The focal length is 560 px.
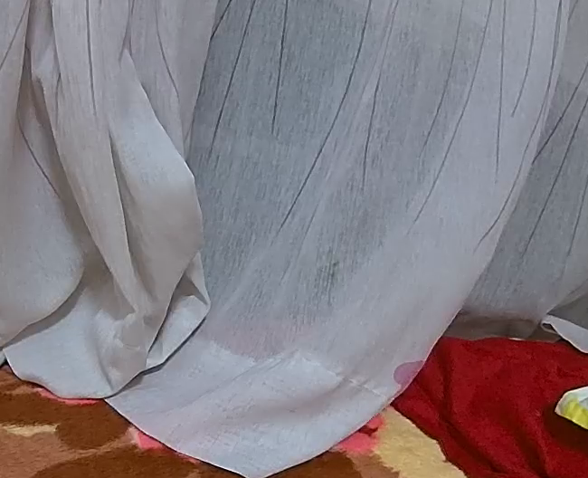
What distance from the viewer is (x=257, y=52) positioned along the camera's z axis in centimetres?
43.4

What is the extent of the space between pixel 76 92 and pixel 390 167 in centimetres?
21.9

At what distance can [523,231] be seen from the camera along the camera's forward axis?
1.659ft

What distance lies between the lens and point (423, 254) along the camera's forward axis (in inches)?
15.13

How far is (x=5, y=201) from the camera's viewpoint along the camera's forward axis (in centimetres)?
34.1

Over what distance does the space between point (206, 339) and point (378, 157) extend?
184 millimetres

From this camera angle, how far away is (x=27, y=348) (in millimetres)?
364

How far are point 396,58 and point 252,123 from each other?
12.7 cm

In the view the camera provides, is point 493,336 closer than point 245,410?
No

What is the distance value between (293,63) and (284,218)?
128 millimetres

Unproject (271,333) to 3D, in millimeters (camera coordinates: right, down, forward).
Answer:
(-15, 66, 385)

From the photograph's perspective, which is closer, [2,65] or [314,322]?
[2,65]

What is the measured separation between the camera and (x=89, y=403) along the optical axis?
34.6 centimetres

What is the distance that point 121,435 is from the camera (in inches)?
12.67

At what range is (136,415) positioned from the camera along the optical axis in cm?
34.3

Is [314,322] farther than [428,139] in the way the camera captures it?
No

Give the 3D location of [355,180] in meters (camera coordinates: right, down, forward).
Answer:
(0.045, -0.043, 0.399)

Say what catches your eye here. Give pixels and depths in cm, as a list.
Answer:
- sheer white curtain (93,109): 30.7 cm
